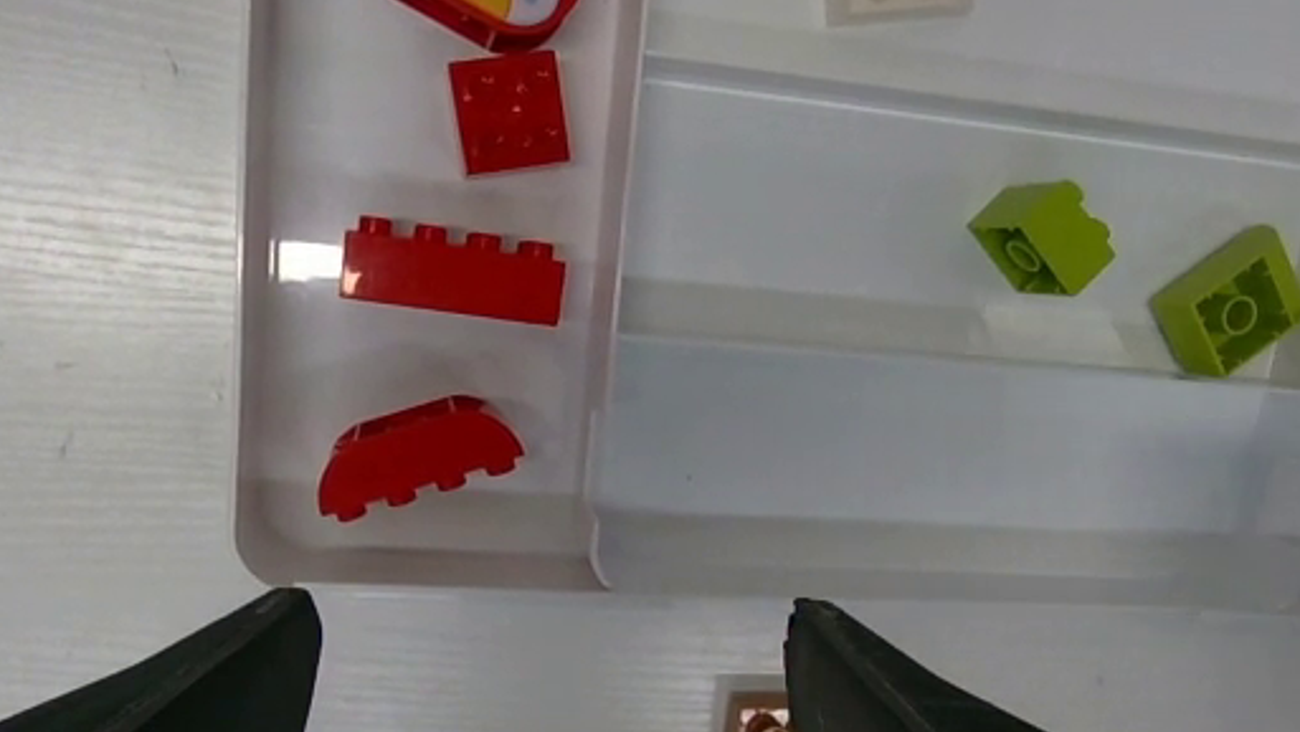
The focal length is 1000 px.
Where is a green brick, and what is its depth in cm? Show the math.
Position in the image: (1040, 236)
Edges: (1009, 188), (1084, 287)
Span in the image = sqrt((1084 - 1009)^2 + (287 - 188)^2) = 124 px
Physical span ≈ 4.1 cm
Depth = focal length * physical span / span in the image = 1000 * 4.1 / 124 = 33.1 cm
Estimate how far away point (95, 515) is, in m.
0.316
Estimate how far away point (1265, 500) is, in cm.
38.7
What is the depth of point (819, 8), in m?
0.311
